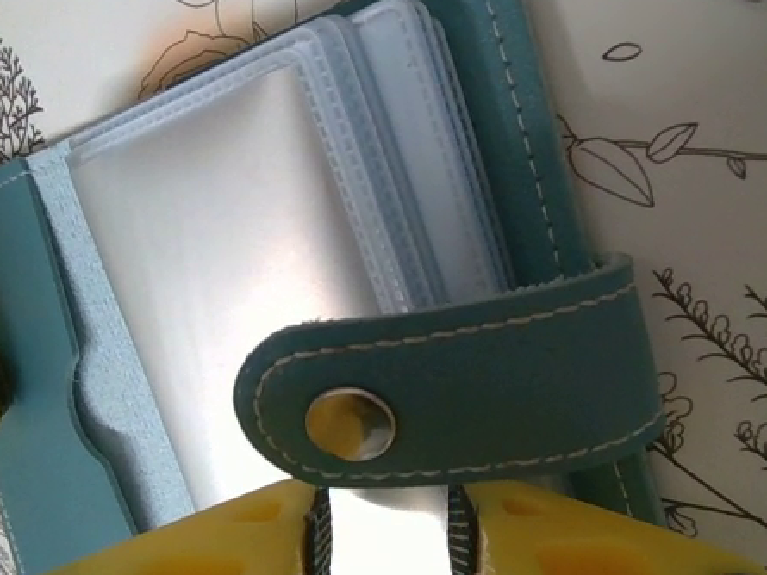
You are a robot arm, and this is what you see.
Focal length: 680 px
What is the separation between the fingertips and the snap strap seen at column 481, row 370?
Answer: 0.03 m
